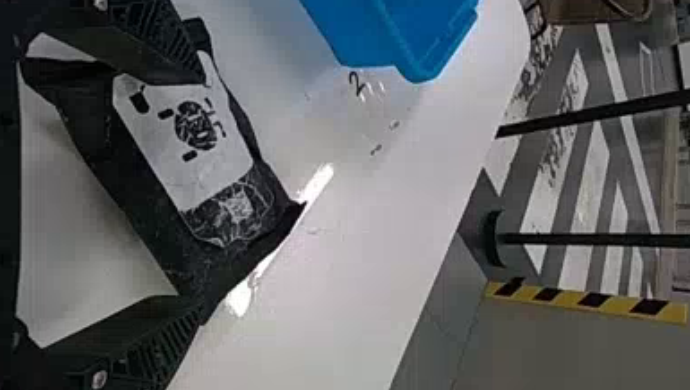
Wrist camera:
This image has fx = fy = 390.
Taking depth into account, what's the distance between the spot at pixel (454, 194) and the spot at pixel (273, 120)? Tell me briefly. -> Roughly 22.6 centimetres.
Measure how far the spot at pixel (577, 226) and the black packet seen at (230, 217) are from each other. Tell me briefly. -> It comes to 361.0 centimetres.
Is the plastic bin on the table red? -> No, the bin is blue.
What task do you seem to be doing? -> Picking up or placing a packet
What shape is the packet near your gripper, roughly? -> Roughly rectangular
